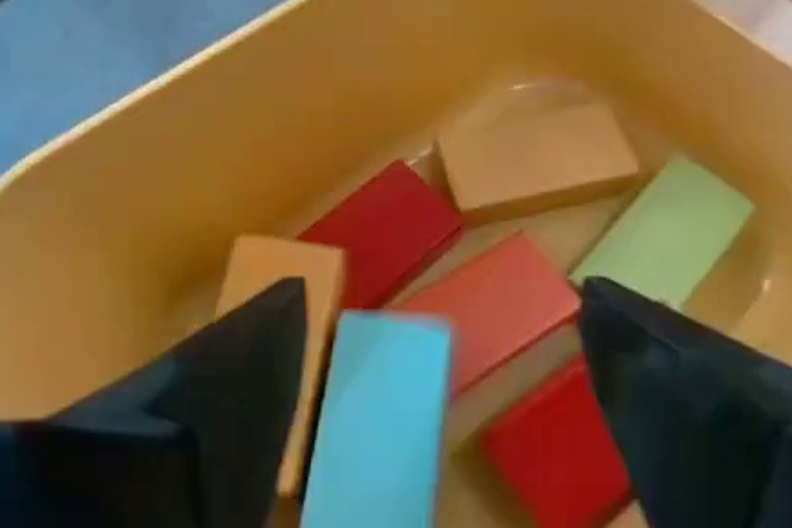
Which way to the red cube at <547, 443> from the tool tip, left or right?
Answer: right
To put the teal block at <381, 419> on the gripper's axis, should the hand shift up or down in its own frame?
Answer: down
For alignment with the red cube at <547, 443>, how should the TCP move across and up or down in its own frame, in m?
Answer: right by 0.029 / down by 0.053
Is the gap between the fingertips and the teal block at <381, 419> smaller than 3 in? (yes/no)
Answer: yes
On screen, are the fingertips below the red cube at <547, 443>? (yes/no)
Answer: no
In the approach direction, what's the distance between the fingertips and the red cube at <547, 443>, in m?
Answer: 0.024
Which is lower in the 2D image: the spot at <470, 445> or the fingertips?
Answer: the spot at <470, 445>
